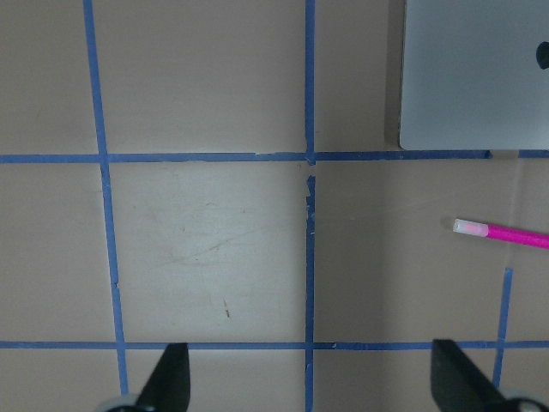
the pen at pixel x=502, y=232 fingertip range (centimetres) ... 39.9
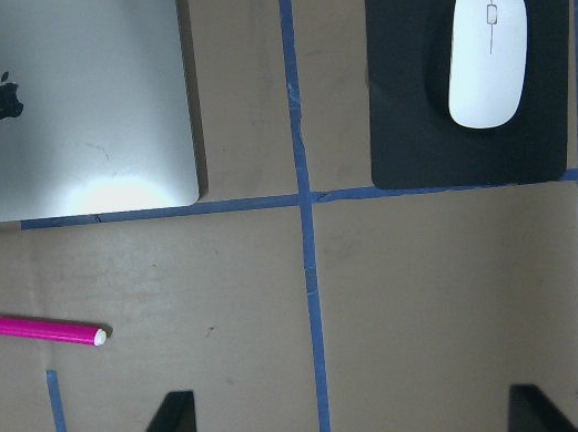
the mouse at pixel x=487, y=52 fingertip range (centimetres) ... 32.7
